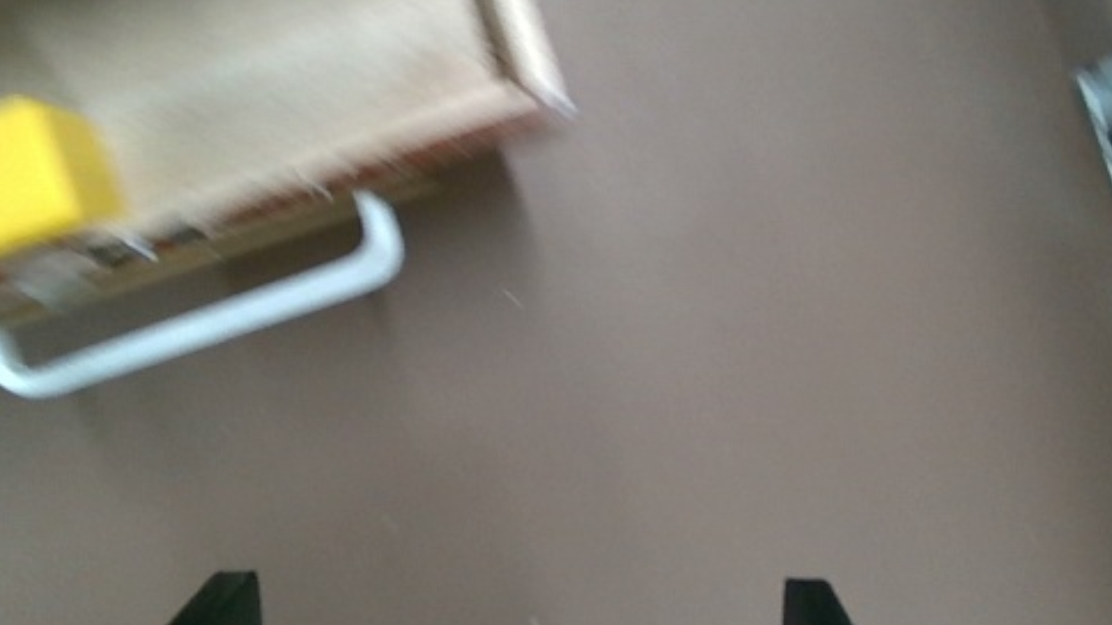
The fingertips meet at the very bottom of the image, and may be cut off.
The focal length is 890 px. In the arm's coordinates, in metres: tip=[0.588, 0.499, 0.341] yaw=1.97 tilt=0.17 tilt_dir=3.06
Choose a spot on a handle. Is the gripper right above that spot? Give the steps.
Handle: at (371, 267)
Going straight down, the gripper lands at: (517, 404)
Error right in the image: about -0.059 m
Error up in the image: about 0.073 m
Image right, in the arm's axes = (cos(yaw), sin(yaw)) = (cos(1.97), sin(1.97)) = (-0.389, 0.921)
Image up, in the arm's axes = (-sin(yaw), cos(yaw)) = (-0.921, -0.389)
Move = error right * image right + error up * image up = -0.059 * (-0.389, 0.921) + 0.073 * (-0.921, -0.389) = (-0.044, -0.083) m
New position = tip + move = (0.588, 0.499) + (-0.044, -0.083) = (0.544, 0.416) m
Length of the move = sqrt((-0.044)^2 + (-0.083)^2) = 0.094 m
Lined up (within 0.02 m)? 0.094 >= 0.02, so no
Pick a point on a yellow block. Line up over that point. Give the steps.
Yellow block: at (10, 175)
Going straight down, the gripper lands at: (517, 404)
Error right in the image: about -0.186 m
Error up in the image: about 0.107 m
Image right, in the arm's axes = (cos(yaw), sin(yaw)) = (cos(1.97), sin(1.97)) = (-0.389, 0.921)
Image up, in the arm's axes = (-sin(yaw), cos(yaw)) = (-0.921, -0.389)
Move = error right * image right + error up * image up = -0.186 * (-0.389, 0.921) + 0.107 * (-0.921, -0.389) = (-0.026, -0.213) m
New position = tip + move = (0.588, 0.499) + (-0.026, -0.213) = (0.562, 0.286) m
Length of the move = sqrt((-0.026)^2 + (-0.213)^2) = 0.215 m
Lined up to begin with (within 0.02 m)? 0.215 >= 0.02, so no
